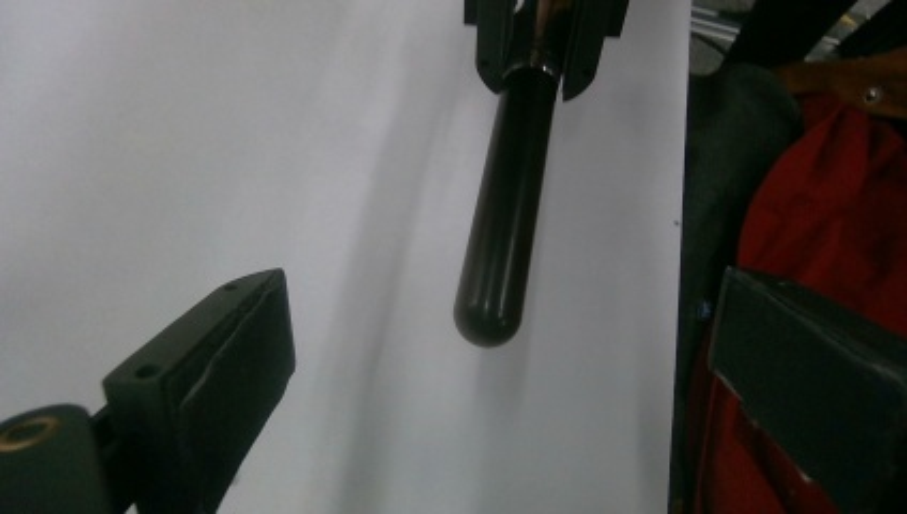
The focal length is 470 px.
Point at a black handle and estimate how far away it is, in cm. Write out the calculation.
Position in the image: (499, 251)
Edges: (477, 202), (536, 212)
Size in pixels = √((536 − 477)² + (212 − 202)²) = 60 px
Real size ≈ 1.5 cm
Distance = focal length × real size ÷ size in pixels = 470 × 1.5 ÷ 60 = 11.8 cm
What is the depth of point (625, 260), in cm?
18.8
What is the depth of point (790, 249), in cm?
23.5
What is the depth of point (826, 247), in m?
0.230
